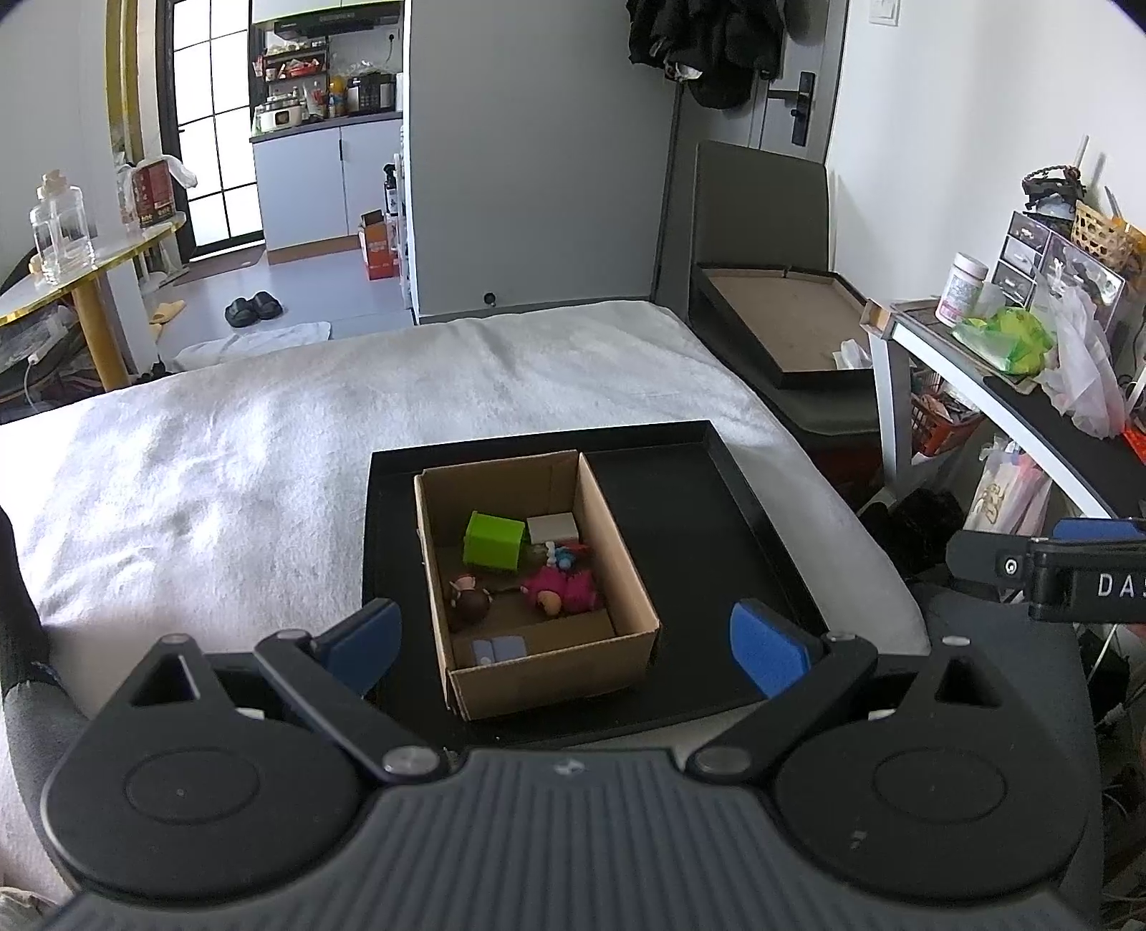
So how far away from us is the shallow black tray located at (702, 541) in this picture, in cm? 50.3 cm
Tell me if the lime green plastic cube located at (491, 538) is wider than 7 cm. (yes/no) no
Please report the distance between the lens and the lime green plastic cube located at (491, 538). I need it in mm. 422 mm
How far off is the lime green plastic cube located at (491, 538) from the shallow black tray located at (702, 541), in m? 0.208 m
